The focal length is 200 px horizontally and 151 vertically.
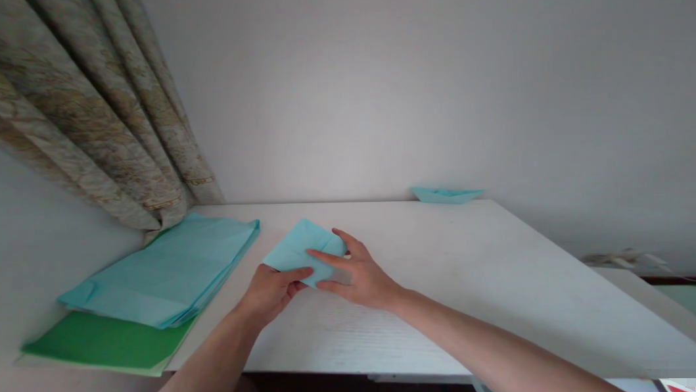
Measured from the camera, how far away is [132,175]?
321 millimetres

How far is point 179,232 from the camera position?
44.9 centimetres

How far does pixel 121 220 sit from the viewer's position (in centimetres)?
32.8

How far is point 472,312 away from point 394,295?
0.143 metres

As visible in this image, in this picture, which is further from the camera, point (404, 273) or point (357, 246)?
point (404, 273)

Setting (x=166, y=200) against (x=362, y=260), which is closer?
(x=362, y=260)

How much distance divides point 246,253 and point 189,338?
0.189 m

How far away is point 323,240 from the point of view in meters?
0.336

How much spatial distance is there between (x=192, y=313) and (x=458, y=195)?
27.24 inches

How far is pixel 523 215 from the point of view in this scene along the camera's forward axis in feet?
2.382

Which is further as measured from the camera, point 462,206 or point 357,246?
point 462,206

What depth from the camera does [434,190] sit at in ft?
2.080

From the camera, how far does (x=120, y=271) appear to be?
0.338 meters

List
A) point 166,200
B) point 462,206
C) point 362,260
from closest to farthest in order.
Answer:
1. point 362,260
2. point 166,200
3. point 462,206

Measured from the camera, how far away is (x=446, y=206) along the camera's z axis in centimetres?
59.9

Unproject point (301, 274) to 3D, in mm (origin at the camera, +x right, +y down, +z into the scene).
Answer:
(-70, 154, 296)

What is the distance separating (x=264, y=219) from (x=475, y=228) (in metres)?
0.508

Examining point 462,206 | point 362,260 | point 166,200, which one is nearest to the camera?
point 362,260

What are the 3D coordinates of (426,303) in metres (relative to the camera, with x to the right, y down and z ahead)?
(0.100, 0.185, 0.281)

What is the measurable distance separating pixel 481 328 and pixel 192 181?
2.198 feet

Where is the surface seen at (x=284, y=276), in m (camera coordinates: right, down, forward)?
(-0.091, 0.151, 0.279)

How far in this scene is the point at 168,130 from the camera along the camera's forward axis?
36.7 cm

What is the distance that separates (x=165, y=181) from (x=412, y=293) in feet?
1.630
